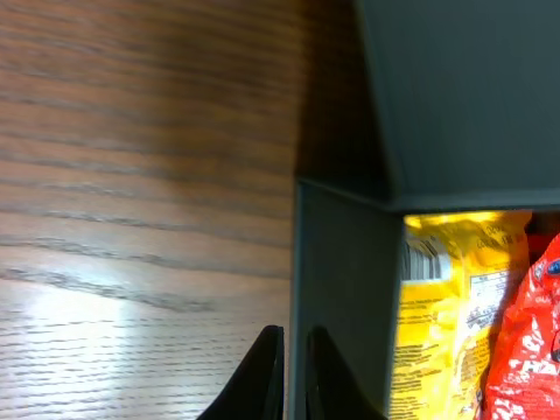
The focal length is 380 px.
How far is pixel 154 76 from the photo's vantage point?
5.88 inches

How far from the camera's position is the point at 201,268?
0.556 feet

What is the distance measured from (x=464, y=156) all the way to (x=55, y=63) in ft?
0.470

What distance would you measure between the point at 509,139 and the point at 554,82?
0.103 ft

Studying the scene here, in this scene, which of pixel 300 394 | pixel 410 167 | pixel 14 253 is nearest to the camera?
pixel 410 167

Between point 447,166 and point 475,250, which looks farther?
point 475,250

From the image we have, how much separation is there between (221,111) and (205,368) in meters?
0.118

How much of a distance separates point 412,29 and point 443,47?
0.011m

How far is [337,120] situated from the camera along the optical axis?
0.172 m

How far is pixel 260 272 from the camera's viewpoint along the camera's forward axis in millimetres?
177

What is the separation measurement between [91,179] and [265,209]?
7.2cm

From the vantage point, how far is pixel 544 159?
109 millimetres

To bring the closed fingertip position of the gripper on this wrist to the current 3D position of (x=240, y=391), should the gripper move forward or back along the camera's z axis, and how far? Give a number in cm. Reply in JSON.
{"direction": "back", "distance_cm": 3.3}

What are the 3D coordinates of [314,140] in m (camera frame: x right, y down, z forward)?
(0.016, -0.031, 0.171)

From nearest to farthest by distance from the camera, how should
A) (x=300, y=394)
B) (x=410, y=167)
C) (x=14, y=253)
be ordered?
(x=410, y=167) → (x=14, y=253) → (x=300, y=394)

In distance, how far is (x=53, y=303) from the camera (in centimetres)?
15.6

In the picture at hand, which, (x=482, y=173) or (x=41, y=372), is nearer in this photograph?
(x=482, y=173)

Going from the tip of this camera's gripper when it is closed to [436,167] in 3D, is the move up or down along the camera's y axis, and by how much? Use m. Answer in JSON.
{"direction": "up", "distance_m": 0.045}

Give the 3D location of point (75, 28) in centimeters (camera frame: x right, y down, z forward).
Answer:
(-7.5, -6.6, 13.9)

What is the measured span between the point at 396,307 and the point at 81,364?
0.138m

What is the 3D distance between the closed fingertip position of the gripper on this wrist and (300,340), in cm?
9.0

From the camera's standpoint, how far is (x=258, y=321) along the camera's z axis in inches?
7.15

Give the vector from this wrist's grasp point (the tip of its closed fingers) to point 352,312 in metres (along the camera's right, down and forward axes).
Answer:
(0.022, 0.000, 0.030)

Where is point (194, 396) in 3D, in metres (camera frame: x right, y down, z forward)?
(-0.041, 0.089, 0.181)

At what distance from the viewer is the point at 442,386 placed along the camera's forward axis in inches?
6.35

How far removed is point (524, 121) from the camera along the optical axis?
110 millimetres
